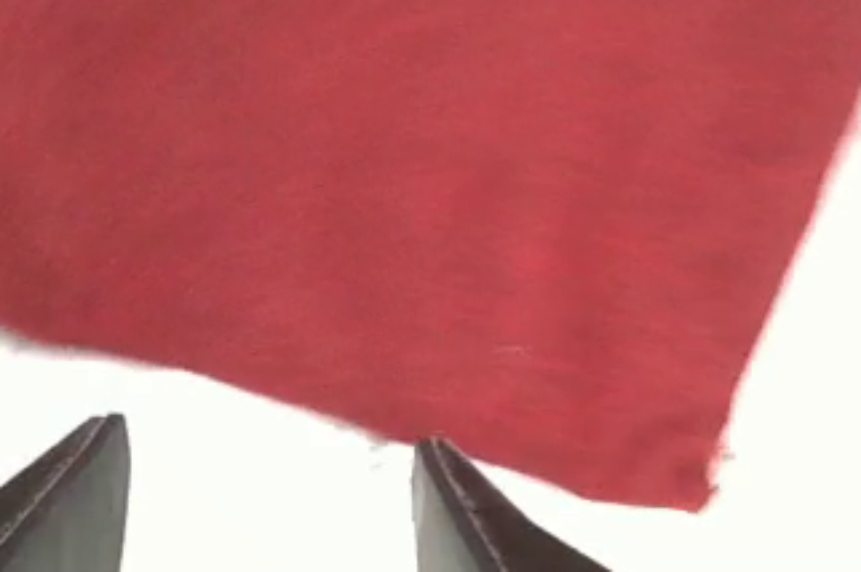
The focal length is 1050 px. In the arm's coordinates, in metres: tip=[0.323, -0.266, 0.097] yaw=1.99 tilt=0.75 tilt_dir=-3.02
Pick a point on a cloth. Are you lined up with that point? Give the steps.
Cloth: pixel (370, 52)
Where the gripper would land if it went straight down: (183, 362)
Offset right in the picture ≈ 0.040 m
Offset up in the picture ≈ 0.064 m
Picture right, in the arm's axes = (cos(yaw), sin(yaw)) = (cos(1.99), sin(1.99)) = (-0.407, 0.913)
Picture up, in the arm's axes = (-sin(yaw), cos(yaw)) = (-0.913, -0.407)
Move = offset right × picture right + offset up × picture up = 0.040 × (-0.407, 0.913) + 0.064 × (-0.913, -0.407) = (-0.075, 0.010) m
Target = tip + move = (0.323, -0.266) + (-0.075, 0.010) = (0.248, -0.256) m
Distance to move = √((-0.075)² + 0.010²) = 0.076 m
Lined up (within 0.02 m)? 0.076 ≥ 0.02, so no
